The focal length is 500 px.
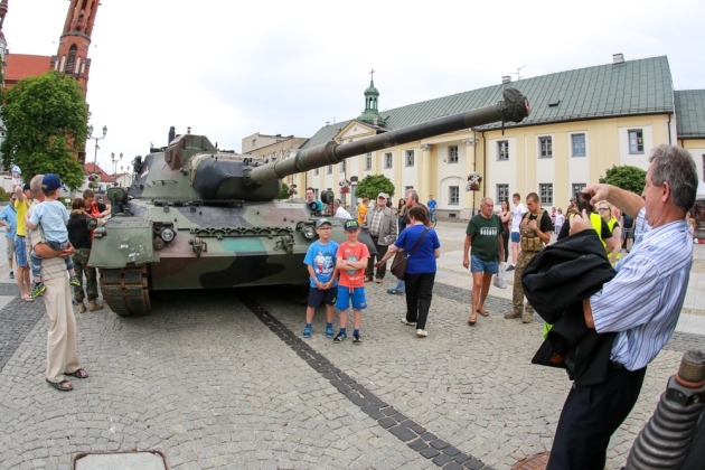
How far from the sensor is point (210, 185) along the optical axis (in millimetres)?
7617

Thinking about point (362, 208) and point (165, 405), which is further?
point (362, 208)

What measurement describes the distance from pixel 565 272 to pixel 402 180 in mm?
40753

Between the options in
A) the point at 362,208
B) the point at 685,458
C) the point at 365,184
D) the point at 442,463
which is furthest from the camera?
the point at 365,184

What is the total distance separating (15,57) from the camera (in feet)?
211

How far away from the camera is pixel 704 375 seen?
1.83m

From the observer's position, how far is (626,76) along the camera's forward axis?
3234 centimetres

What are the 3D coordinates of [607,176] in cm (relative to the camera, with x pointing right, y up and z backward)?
(1273, 294, -2523)

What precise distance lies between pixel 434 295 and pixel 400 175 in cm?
3424

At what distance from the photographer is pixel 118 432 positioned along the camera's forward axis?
12.1 ft

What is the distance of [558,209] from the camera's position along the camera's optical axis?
30.0 m

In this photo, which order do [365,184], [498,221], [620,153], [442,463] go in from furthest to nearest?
[365,184] → [620,153] → [498,221] → [442,463]

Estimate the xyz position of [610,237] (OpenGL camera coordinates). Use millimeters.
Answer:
(2808, -30, -5492)

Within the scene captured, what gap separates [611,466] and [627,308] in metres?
1.92

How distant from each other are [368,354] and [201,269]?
2.26 meters

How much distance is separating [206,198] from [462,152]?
3293 cm

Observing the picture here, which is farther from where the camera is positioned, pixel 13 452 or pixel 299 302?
pixel 299 302

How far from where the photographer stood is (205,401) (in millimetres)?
4242

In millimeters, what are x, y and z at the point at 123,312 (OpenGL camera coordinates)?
(-2895, -984, -6383)

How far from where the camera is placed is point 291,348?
5.71 meters

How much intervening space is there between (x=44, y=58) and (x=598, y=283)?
78.9m

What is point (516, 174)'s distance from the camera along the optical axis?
34.9m

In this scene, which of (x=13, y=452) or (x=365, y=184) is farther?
(x=365, y=184)
